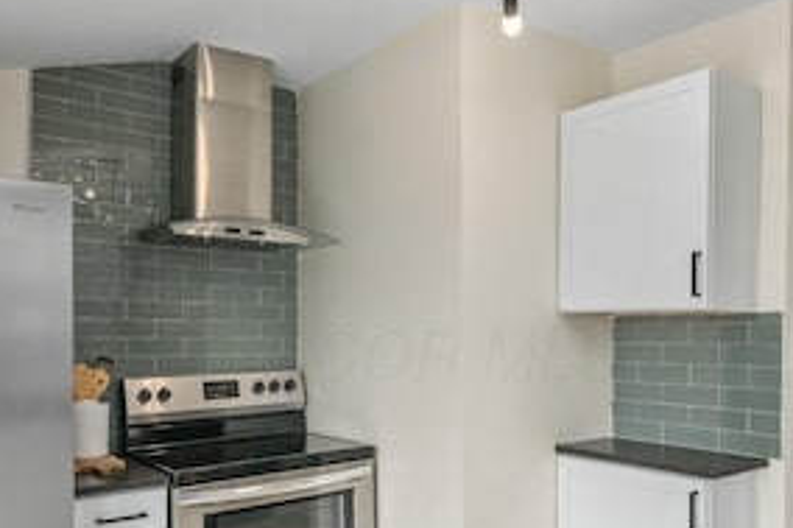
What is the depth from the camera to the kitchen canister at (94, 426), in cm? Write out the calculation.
Opposite edges: (91, 399), (92, 458)
Real span parallel to the image plane ≈ 20.0 cm
Span in pixels = √((92 - 91)² + (458 - 399)²) = 59 px
Focal length ≈ 730 px
Distance from the camera = focal length · real span / span in pixels = 730 · 20.0 / 59 = 247.5 cm
